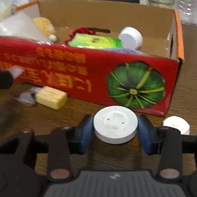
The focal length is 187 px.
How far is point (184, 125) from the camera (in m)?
0.175
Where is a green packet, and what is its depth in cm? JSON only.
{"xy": [95, 42], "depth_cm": 23.4}
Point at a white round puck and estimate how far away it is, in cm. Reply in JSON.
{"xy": [115, 128], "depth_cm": 13.3}
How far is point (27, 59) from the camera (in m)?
0.204
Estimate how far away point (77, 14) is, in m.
0.404
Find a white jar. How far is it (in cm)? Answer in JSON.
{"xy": [131, 37], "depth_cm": 30.8}
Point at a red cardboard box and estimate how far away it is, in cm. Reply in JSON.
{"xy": [74, 72], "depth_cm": 19.3}
